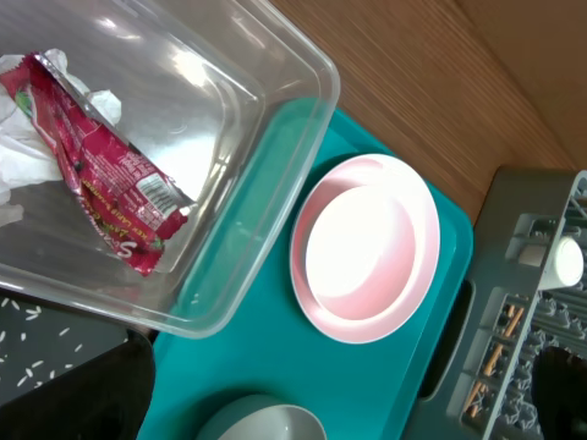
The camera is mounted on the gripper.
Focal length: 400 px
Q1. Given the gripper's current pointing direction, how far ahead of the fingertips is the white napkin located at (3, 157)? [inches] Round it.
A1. 5 inches more.

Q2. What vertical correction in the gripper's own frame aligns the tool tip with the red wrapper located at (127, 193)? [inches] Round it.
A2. For the arm to point straight at the red wrapper located at (127, 193), its up/down shift in the gripper's frame is 1 inch down.

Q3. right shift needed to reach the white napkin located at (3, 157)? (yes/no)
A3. No

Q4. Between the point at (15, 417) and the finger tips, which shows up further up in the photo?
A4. The finger tips are further up in the photo.

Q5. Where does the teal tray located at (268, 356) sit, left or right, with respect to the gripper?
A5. It's left for the teal tray located at (268, 356).

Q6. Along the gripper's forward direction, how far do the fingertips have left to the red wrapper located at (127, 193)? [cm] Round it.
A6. 17 centimeters from the fingertips.

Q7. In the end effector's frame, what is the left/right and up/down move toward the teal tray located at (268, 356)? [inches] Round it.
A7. The alignment correction needed for the teal tray located at (268, 356) in the tool frame is 3 inches to the left and 8 inches down.

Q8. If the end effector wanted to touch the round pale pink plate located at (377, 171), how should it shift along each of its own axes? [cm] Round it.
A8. Shift 3 centimeters to the right, 6 centimeters down and 30 centimeters forward.

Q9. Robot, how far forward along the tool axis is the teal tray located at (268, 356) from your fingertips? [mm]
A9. The teal tray located at (268, 356): 197 millimeters.

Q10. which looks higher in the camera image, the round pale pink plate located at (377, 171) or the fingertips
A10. The round pale pink plate located at (377, 171) is higher in the camera image.

